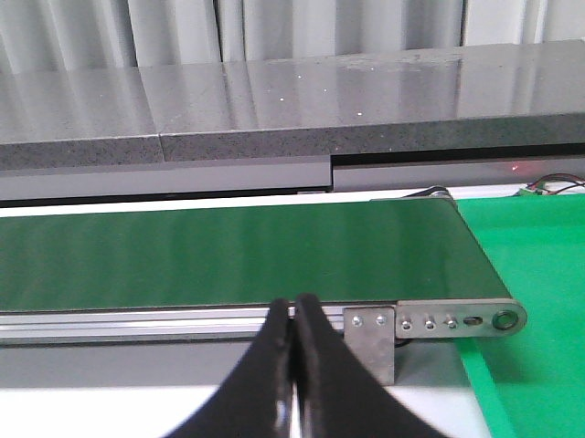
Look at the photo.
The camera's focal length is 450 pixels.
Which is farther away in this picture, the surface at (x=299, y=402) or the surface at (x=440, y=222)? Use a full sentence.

Of the surface at (x=299, y=402) and the surface at (x=440, y=222), the more distant from the viewpoint is the surface at (x=440, y=222).

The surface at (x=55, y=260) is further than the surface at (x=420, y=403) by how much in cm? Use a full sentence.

The extra depth of the surface at (x=55, y=260) over the surface at (x=420, y=403) is 6.1 centimetres.

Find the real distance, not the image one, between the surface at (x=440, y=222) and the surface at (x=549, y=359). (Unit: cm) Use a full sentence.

The Euclidean distance from the surface at (x=440, y=222) to the surface at (x=549, y=359) measures 12.6 centimetres.

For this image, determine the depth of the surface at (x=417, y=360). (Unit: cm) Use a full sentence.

The surface at (x=417, y=360) has a depth from the camera of 33.6 centimetres.

